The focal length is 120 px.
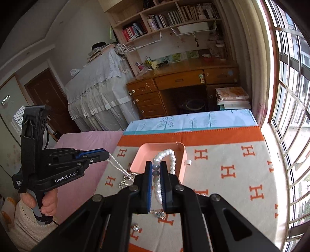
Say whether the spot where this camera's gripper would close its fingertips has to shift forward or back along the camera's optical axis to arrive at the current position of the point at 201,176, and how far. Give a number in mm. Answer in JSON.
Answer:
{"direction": "forward", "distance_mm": 199}

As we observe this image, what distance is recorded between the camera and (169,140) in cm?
48.5

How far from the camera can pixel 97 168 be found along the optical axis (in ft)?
2.334

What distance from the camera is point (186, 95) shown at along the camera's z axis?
147.3 centimetres

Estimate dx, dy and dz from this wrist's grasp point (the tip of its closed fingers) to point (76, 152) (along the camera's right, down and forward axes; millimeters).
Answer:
(-141, -3, 46)

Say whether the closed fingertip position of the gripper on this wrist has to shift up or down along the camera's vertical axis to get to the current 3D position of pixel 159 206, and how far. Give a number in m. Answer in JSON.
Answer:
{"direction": "down", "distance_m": 0.181}

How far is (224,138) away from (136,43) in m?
1.611

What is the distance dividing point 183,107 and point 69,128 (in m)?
3.077

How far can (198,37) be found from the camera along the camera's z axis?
1.011m

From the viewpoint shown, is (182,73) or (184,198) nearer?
(184,198)

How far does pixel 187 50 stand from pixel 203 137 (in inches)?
52.55

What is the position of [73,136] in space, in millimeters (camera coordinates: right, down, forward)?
(-1084, 31, 1294)

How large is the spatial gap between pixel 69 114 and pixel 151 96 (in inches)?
110.37

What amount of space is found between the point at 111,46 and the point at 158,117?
43.91 inches

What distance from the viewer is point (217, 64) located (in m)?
0.827

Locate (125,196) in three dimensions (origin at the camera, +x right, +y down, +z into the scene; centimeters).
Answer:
(-1.9, 4.0, 6.7)

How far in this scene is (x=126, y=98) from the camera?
140.3cm

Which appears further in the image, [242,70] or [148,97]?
[148,97]

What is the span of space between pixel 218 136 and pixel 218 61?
935 mm

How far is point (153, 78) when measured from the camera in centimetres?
111.0

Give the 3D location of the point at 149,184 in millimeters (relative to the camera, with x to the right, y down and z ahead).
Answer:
(-4, 37, 83)

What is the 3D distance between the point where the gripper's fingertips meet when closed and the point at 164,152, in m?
0.020

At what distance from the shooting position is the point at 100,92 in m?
1.348

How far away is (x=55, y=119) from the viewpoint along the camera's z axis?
7.693 feet

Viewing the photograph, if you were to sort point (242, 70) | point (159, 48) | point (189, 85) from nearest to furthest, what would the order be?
point (242, 70), point (189, 85), point (159, 48)

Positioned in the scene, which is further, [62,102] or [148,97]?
[62,102]

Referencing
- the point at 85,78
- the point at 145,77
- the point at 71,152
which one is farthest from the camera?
the point at 85,78
